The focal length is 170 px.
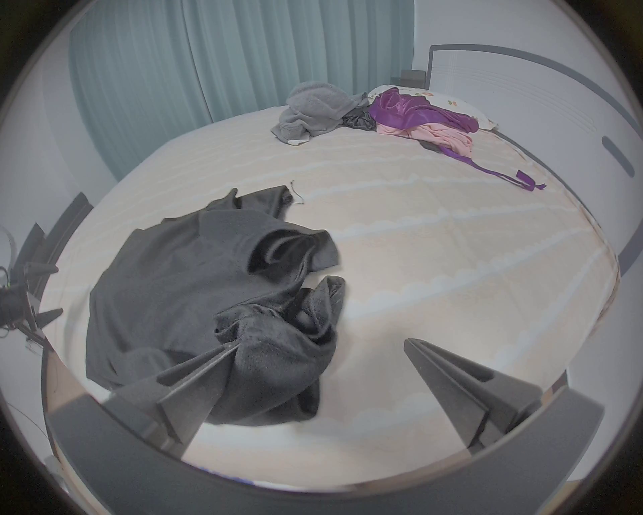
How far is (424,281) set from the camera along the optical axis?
0.129 meters

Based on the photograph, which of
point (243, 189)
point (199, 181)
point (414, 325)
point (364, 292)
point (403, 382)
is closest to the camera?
point (403, 382)

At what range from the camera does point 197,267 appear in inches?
5.46

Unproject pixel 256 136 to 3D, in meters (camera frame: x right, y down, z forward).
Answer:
(-0.185, -0.346, 0.416)

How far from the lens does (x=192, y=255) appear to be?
0.484 ft

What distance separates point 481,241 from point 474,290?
0.071 m

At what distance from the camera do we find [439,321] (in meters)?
0.108

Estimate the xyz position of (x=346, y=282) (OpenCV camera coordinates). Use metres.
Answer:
(0.020, 0.020, 0.136)

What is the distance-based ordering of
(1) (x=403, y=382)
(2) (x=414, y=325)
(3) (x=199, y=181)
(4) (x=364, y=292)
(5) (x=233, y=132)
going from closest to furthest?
(1) (x=403, y=382), (2) (x=414, y=325), (4) (x=364, y=292), (3) (x=199, y=181), (5) (x=233, y=132)

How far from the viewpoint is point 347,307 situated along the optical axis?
0.123 m

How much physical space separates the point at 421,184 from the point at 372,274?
0.556 ft

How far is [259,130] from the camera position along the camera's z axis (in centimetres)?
45.6

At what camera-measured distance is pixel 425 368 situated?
0.219 feet

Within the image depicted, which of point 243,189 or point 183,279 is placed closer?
point 183,279

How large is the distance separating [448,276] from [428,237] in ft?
0.148

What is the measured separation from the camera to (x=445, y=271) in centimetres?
13.3

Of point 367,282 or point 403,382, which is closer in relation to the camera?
point 403,382

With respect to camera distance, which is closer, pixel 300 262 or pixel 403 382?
pixel 403 382

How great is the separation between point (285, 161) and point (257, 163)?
0.185ft

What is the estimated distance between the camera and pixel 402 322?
0.368ft

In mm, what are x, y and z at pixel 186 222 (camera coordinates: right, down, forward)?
(-148, -39, 159)

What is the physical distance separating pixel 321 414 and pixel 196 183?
393 millimetres

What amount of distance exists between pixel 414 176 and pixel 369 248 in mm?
165
